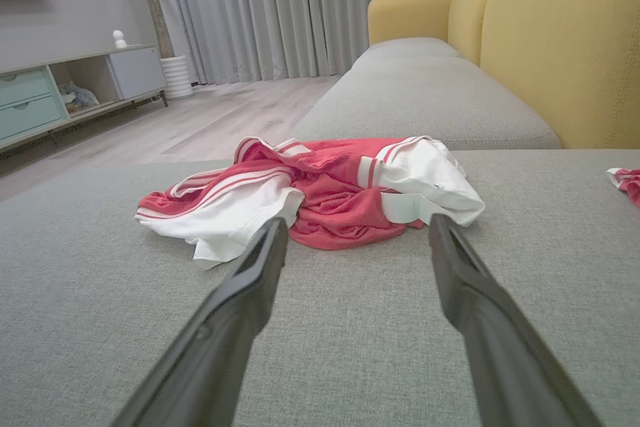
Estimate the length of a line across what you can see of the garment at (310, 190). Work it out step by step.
Real size: about 30.4 cm
Endpoints: (134, 216), (462, 169)
Size in pixels = sqrt((462 - 134)^2 + (216 - 169)^2) = 331 px
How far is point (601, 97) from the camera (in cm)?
56.4
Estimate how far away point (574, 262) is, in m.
0.250
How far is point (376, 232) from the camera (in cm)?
28.2
